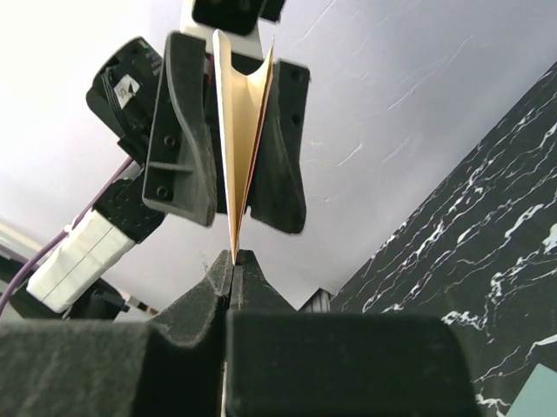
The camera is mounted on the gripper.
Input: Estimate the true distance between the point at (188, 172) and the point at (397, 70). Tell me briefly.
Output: About 0.542 m, straight-line.
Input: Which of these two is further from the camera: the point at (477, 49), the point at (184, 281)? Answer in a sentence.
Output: I'd go with the point at (184, 281).
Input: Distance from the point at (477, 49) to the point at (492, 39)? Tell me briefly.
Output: About 0.024 m, straight-line.
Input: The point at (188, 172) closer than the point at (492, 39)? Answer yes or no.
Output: Yes.
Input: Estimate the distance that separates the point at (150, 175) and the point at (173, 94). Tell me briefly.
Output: About 0.047 m, straight-line.
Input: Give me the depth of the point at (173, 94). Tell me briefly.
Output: 0.199 m from the camera.
